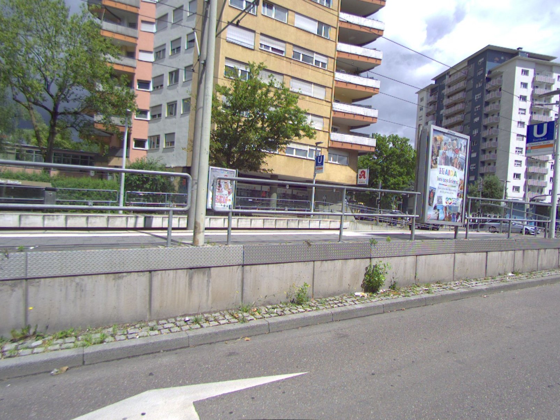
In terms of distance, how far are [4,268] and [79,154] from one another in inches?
2031

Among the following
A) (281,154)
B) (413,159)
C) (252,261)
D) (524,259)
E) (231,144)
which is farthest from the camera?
(281,154)

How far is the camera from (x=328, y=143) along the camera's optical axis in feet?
108

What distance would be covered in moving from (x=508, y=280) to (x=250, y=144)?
21116 mm

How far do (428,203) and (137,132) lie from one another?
3242 cm

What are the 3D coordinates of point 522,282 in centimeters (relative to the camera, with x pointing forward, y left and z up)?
(755, -535, -153)

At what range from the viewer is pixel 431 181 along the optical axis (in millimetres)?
6911

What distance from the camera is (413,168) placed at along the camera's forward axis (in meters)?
6.81

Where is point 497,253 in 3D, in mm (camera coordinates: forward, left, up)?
(8072, -5109, -983)

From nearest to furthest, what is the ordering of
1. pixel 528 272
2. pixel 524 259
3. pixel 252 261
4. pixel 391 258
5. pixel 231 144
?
pixel 252 261
pixel 391 258
pixel 528 272
pixel 524 259
pixel 231 144

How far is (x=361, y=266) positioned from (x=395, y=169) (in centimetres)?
3692

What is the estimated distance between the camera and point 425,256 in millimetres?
6700

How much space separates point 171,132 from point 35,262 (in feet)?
97.2

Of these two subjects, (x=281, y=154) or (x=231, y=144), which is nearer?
(x=231, y=144)

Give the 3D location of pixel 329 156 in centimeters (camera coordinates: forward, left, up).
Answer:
(3331, -482, 494)

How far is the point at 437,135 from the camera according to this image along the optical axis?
6918 mm

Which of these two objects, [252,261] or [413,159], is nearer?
[252,261]

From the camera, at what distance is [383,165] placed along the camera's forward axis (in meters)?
40.9

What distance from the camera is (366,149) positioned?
34.4 m

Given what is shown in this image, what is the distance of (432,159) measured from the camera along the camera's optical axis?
6908 millimetres

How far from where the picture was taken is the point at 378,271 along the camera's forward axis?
5996 millimetres

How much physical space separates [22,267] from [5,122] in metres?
31.8

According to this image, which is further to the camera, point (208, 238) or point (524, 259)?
point (524, 259)
